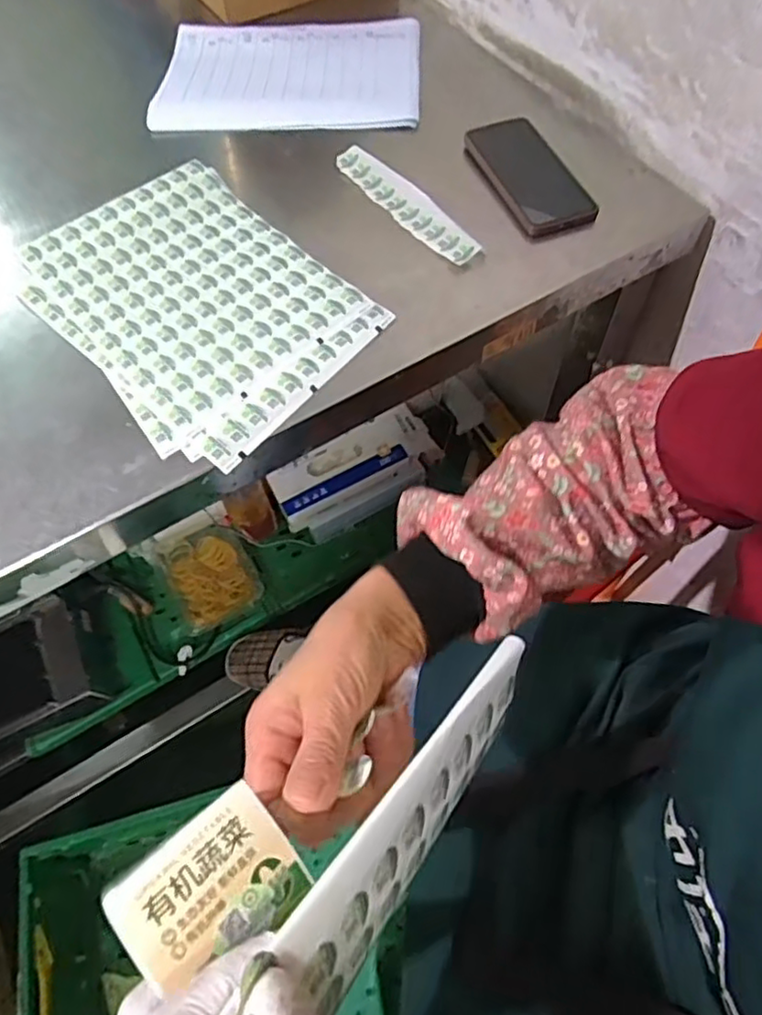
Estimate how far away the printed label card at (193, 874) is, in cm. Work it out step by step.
Edges: (127, 955), (285, 834)
Real size ≈ 7.1 cm
Apparent size = √((285 - 127)² + (955 - 834)²) = 199 px
Focal length ≈ 650 px
Depth = focal length · real size / apparent size = 650 · 7.1 / 199 = 23.2 cm
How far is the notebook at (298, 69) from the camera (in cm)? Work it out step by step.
Edges: (152, 97), (419, 90)
Real size ≈ 31.4 cm
Apparent size = √((419 - 152)² + (97 - 90)²) = 267 px
Depth = focal length · real size / apparent size = 650 · 31.4 / 267 = 76.4 cm
